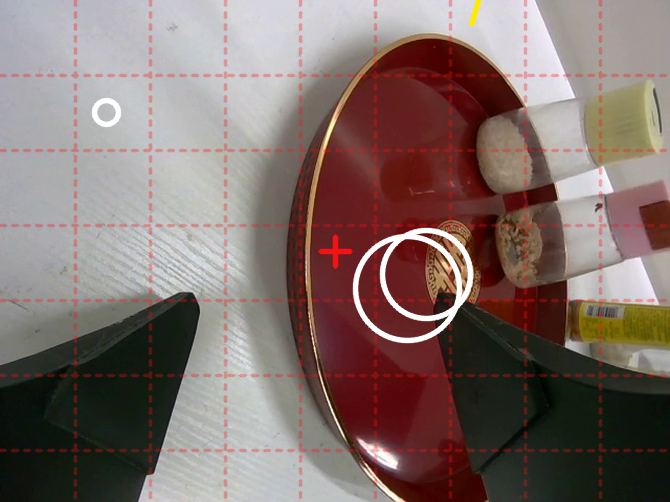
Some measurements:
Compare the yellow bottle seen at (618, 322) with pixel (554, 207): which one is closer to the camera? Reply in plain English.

Should be pixel (554, 207).

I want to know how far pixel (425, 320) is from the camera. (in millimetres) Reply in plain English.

Around 264 millimetres.

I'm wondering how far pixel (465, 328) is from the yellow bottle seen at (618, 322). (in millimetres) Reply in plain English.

364 millimetres or so.

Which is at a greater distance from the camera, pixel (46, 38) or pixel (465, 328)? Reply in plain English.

Pixel (46, 38) is further.

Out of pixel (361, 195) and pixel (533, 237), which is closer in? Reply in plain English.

The nearer one is pixel (361, 195).

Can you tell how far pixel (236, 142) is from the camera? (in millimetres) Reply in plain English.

185 millimetres, roughly.

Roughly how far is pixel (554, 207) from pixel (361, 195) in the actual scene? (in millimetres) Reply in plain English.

158 millimetres or so.

